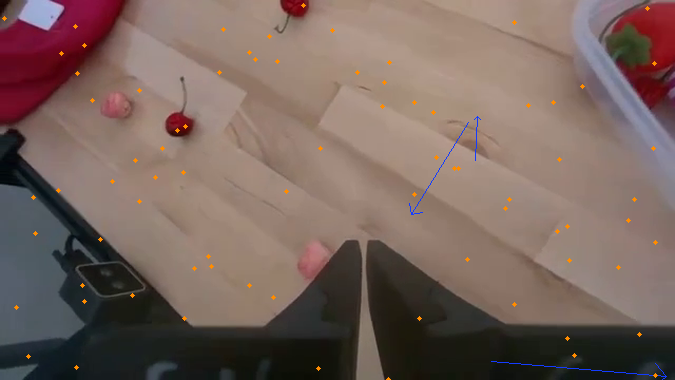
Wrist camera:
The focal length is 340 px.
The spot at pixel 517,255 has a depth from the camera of 0.23 m.
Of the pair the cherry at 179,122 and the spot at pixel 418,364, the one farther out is the cherry at 179,122.
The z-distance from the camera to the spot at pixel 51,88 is 0.39 m.
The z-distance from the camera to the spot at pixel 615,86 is 0.19 m.
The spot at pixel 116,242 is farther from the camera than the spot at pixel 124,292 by 0.05 m.
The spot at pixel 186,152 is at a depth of 0.33 m.
